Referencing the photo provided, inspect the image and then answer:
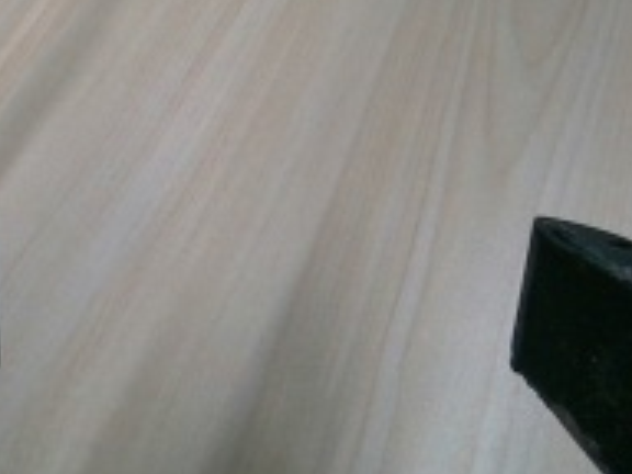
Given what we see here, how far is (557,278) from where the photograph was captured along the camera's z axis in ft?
0.28

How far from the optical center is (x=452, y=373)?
160 millimetres

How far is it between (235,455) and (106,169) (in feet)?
0.23

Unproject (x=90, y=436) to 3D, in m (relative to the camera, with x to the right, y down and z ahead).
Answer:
(-0.044, 0.039, 0.135)

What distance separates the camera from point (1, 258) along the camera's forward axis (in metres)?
0.14

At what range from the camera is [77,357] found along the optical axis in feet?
0.46

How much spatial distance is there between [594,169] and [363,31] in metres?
0.07

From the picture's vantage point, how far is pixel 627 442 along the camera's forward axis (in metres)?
0.07

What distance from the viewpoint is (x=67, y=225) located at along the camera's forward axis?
0.15 metres

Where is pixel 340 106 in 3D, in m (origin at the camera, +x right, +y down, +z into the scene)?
(0.006, -0.033, 0.185)

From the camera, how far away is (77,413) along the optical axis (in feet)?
0.45

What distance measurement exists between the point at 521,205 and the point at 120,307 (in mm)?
100

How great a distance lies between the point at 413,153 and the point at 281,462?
0.08m

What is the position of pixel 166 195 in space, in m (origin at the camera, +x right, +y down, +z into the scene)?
(-0.035, -0.009, 0.162)

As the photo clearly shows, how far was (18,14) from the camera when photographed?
17.5 cm

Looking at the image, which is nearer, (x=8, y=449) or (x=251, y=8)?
(x=8, y=449)

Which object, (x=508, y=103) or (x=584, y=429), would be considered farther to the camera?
(x=508, y=103)

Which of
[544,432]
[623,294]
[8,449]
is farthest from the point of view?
[544,432]

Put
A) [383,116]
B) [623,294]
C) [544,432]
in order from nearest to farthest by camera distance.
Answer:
[623,294] < [544,432] < [383,116]

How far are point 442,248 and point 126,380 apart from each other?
7.9 cm

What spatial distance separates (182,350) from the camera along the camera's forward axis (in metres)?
0.15

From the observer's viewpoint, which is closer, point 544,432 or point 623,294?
point 623,294

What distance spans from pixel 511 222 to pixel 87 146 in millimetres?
103
